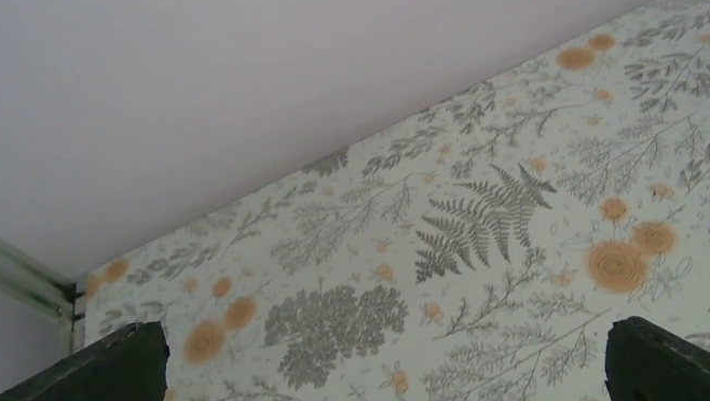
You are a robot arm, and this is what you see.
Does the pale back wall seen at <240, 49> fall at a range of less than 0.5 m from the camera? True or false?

True

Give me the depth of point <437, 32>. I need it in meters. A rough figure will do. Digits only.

0.48

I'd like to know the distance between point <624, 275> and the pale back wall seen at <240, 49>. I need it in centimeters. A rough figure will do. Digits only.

38

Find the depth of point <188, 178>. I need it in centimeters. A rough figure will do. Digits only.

51

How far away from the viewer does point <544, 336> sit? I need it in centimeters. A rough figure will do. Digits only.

35

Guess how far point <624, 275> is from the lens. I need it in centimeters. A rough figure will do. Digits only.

36

